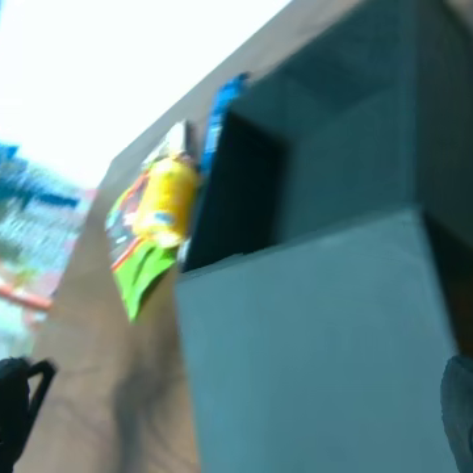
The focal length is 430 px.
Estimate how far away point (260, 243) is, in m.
0.378
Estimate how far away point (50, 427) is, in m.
0.620
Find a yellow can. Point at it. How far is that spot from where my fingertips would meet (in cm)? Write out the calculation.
Where the fingertips would meet: at (227, 390), depth ~ 9.5 cm
Yellow can: at (163, 210), depth ~ 47.5 cm
Forward = object depth - fingertip depth = 47.5 - 9.5 = 38.0 cm
Right of the fingertips ~ -7.2 cm
Down from the fingertips ~ -6.1 cm
Total distance = sqrt(forward**2 + right**2 + down**2) = sqrt(38.0**2 + (-7.2)**2 + (-6.1)**2) = 39.2 cm
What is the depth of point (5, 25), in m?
0.839
